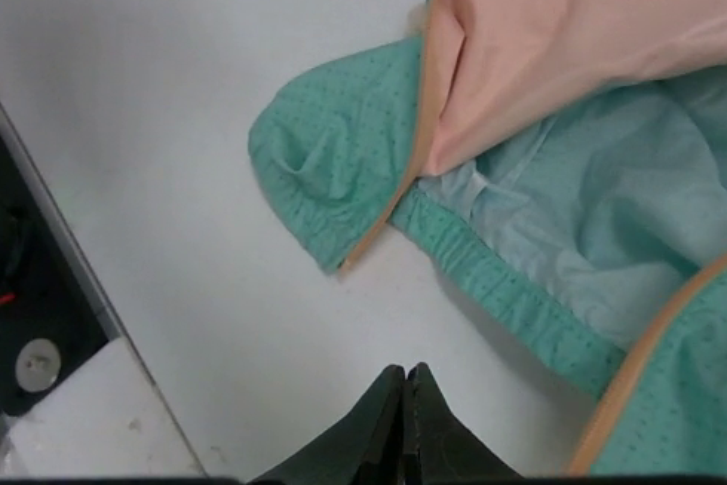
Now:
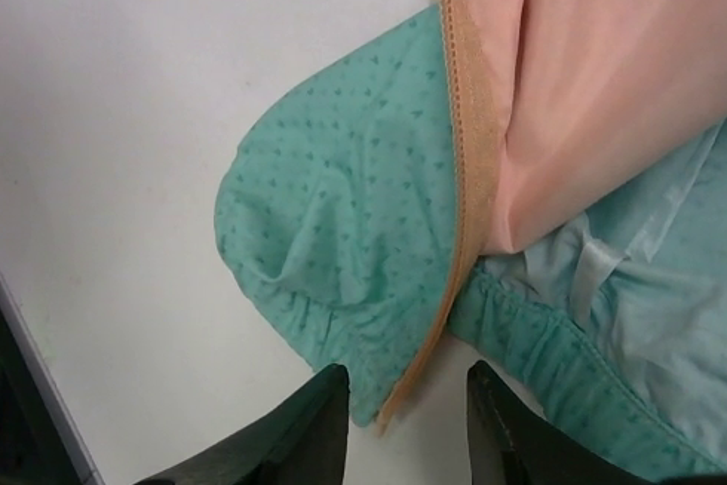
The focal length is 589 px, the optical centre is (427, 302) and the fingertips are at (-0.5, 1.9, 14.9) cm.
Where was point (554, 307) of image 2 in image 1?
[452, 211]
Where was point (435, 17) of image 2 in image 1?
[413, 45]
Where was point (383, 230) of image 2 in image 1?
[363, 156]
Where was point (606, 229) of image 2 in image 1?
[484, 171]
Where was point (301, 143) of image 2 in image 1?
[317, 99]
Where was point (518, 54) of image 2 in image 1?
[454, 73]
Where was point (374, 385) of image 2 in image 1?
[340, 249]
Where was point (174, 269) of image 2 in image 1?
[199, 167]
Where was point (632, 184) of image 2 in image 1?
[501, 149]
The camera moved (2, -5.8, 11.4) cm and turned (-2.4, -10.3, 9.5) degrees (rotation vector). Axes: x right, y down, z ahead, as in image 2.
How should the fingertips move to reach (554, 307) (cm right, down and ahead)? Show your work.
Match in image 1: (452, 211)
Lens distortion: small
Corrected for the turn = (452, 211) rotated by (2.4, 10.3, -9.5) degrees = (542, 171)
Parallax in y = 171 - 307 = -136 px
Pixels from centre = 171 - 302 = -131 px
Depth = (focal length * move down - pixels from centre * move ahead) / parallax = (589 * (-5.8) - (-131) * 11.4) / (-136) = (-3416.2 - (-1493.4)) / (-136) = -1922.8 / (-136) = 14.1 cm
Right of the camera = (x - centre x) * depth / focal length = (554 - 427) * 14.1 / 589 = 3.0 cm
Down from the camera = (y - centre y) * depth / focal length = (307 - 302) * 14.1 / 589 = 0.1 cm
Offset = (right, down, depth) - fingertips = (3.0, 0.1, 14.1) - (-0.5, 1.9, 14.9) = (3.5, -1.8, -0.8) cm
If I closed now, would that point be between the fingertips? maybe
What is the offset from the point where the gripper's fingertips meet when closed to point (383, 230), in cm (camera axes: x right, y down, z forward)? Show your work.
Match in image 1: (363, 156)
Lens distortion: small
Corrected for the turn = (363, 156) rotated by (2.4, 10.3, -9.5) degrees = (443, 135)
Parallax in y = 135 - 230 = -95 px
Pixels from centre = 135 - 302 = -167 px
Depth = (focal length * move down - pixels from centre * move ahead) / parallax = (589 * (-5.8) - (-167) * 11.4) / (-95) = (-3416.2 - (-1903.8)) / (-95) = -1512.4 / (-95) = 15.9 cm
Right of the camera = (x - centre x) * depth / focal length = (383 - 427) * 15.9 / 589 = -1.2 cm
Down from the camera = (y - centre y) * depth / focal length = (230 - 302) * 15.9 / 589 = -1.9 cm
Offset = (right, down, depth) - fingertips = (-1.2, -1.9, 15.9) - (-0.5, 1.9, 14.9) = (-0.7, -3.8, 1.0) cm
If I closed now, would that point be between the fingertips? no
